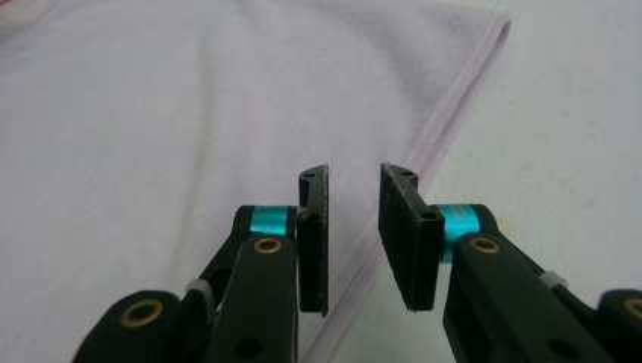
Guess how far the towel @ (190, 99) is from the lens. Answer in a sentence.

Along the camera's viewing axis, the towel @ (190, 99) is 8.2 in out.

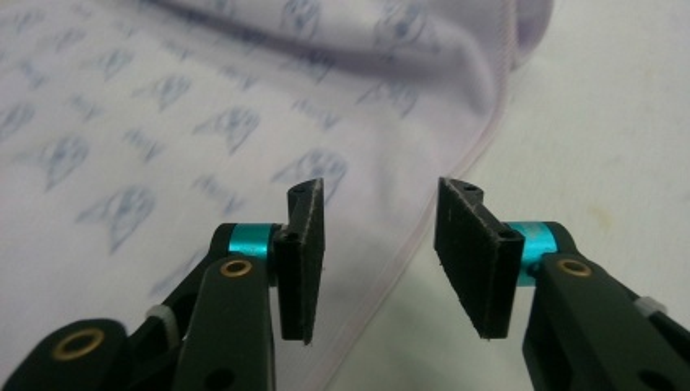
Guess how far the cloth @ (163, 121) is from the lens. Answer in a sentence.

Along the camera's viewing axis, the cloth @ (163, 121) is 7.0 in out.

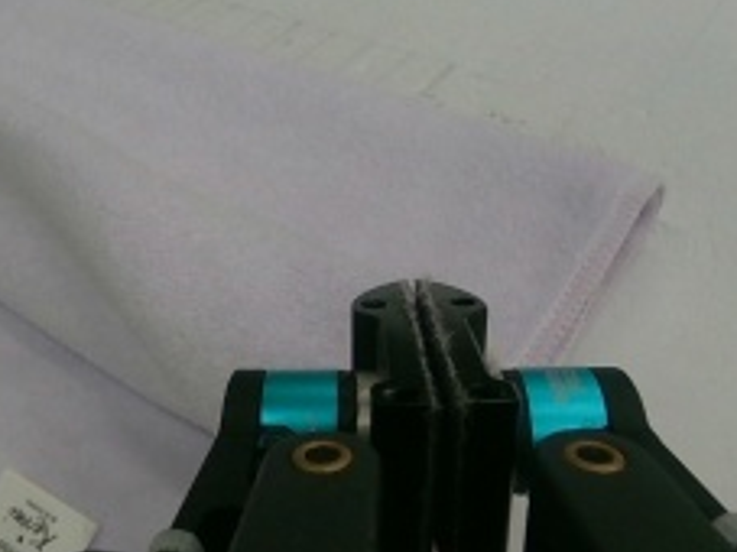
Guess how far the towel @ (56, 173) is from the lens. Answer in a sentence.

Along the camera's viewing axis, the towel @ (56, 173) is 7.4 in out.

